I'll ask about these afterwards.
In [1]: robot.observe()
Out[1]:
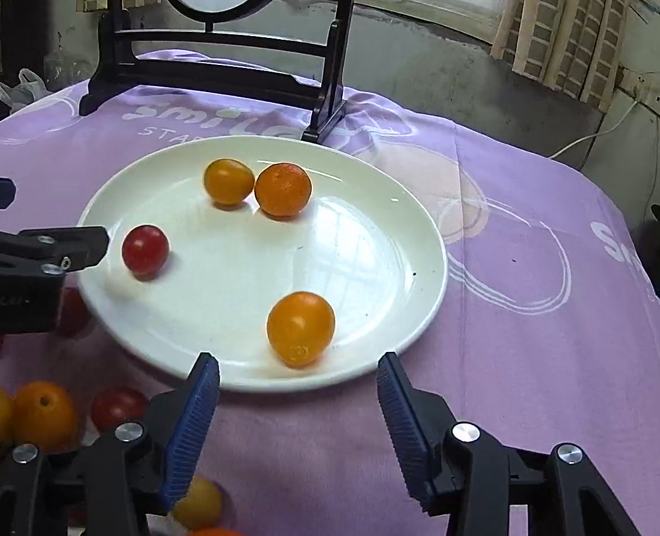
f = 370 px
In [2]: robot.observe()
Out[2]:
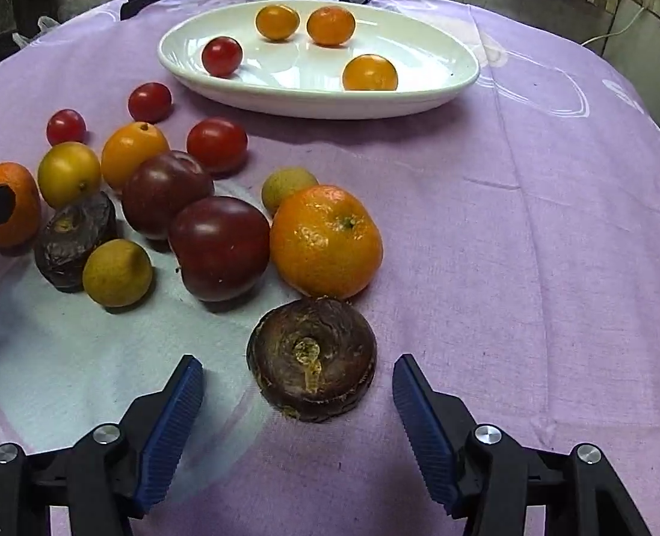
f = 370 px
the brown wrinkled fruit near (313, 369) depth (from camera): 0.110 m.
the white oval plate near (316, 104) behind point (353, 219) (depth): 0.055 m.
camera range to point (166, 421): 0.080 m.
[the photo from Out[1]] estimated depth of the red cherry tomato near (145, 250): 0.206 m.
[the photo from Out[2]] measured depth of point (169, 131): 0.211 m.
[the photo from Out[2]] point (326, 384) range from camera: 0.108 m.
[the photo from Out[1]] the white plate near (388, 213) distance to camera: 0.300 m.
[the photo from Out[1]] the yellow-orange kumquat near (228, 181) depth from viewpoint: 0.274 m.
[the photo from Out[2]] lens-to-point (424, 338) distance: 0.139 m.
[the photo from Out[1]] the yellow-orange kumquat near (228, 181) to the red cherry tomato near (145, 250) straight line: 0.094 m.
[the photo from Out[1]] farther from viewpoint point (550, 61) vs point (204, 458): Point (550, 61).
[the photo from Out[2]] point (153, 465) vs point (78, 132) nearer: Point (153, 465).
